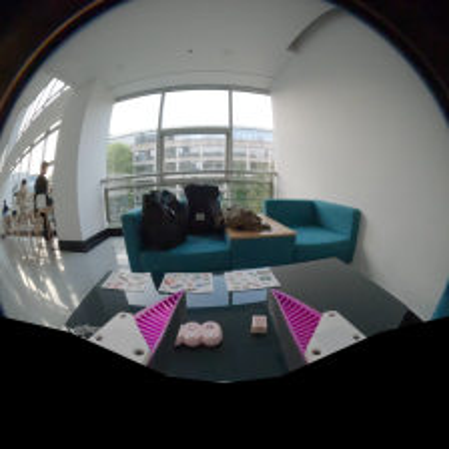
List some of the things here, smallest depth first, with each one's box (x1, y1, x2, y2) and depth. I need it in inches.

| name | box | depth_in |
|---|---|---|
| small pink box | [251, 315, 267, 333] | 16.3 |
| white sticker sheet | [102, 273, 152, 293] | 24.7 |
| white sticker sheet | [158, 273, 214, 293] | 26.5 |
| white sticker sheet | [224, 269, 281, 291] | 27.6 |
| black backpack | [142, 190, 186, 251] | 41.6 |
| wooden side table | [224, 214, 297, 269] | 43.0 |
| brown bag | [224, 206, 263, 231] | 46.5 |
| black backpack | [184, 184, 222, 235] | 57.3 |
| teal sofa | [122, 198, 361, 273] | 60.6 |

